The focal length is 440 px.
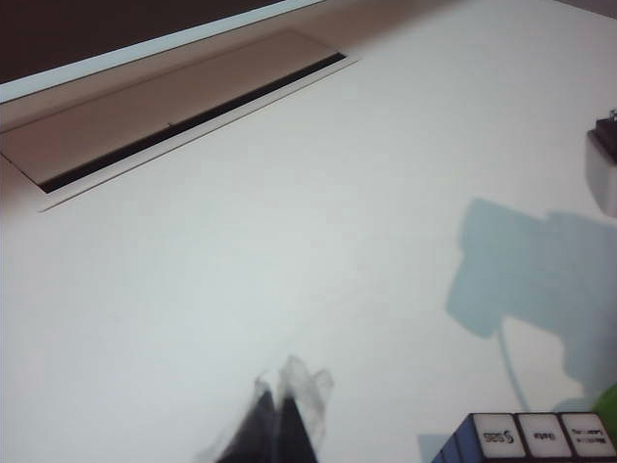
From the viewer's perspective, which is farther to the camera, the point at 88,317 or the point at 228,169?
the point at 228,169

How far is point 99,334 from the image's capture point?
0.252m

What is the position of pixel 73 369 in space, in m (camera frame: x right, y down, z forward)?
(-0.123, 0.072, 0.236)

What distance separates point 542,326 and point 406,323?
0.292ft

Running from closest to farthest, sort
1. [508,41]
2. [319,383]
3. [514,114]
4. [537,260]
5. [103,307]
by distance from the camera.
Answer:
1. [319,383]
2. [103,307]
3. [537,260]
4. [514,114]
5. [508,41]

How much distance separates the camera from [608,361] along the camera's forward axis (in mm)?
269

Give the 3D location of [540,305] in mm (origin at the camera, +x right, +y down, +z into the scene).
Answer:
(155, 50, 295)

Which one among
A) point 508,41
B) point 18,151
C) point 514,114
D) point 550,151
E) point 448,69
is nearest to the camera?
point 18,151

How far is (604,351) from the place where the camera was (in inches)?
10.80

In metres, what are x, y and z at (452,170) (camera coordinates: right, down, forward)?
(0.130, -0.054, 0.396)

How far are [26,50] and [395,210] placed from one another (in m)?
0.336

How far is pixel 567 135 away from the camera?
1.508 feet

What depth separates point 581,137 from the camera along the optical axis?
1.511ft

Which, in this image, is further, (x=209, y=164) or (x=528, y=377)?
(x=209, y=164)

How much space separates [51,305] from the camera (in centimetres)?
26.1

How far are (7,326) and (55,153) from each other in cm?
16.1

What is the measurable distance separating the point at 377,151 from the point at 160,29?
0.265 meters

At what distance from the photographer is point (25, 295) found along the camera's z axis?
26.5 centimetres

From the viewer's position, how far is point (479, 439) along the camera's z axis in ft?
0.565

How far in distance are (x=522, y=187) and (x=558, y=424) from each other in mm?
255

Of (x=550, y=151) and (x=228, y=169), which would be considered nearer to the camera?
(x=228, y=169)

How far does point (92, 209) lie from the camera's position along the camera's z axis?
0.319 m

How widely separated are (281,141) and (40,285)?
22.1 cm
